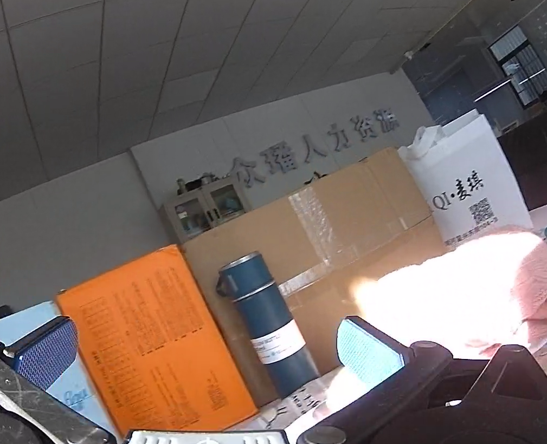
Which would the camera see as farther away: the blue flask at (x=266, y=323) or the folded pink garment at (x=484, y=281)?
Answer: the blue flask
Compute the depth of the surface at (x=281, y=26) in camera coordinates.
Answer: about 324.5 centimetres
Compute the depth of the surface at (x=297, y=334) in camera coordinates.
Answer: about 53.1 centimetres
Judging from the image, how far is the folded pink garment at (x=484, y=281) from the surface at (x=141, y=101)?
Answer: about 343.9 centimetres
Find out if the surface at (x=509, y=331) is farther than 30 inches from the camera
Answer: no
